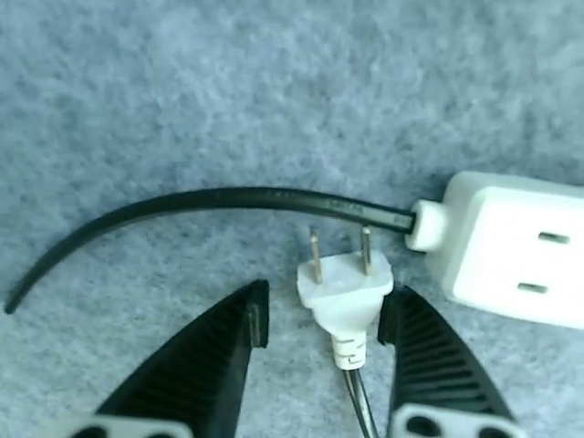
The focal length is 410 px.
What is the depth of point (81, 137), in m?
0.095
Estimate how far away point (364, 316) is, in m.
0.109
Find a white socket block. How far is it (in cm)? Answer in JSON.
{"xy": [502, 241], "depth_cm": 8.2}
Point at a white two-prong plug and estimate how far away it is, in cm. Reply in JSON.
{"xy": [343, 287], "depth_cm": 10.5}
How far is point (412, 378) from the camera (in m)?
0.087
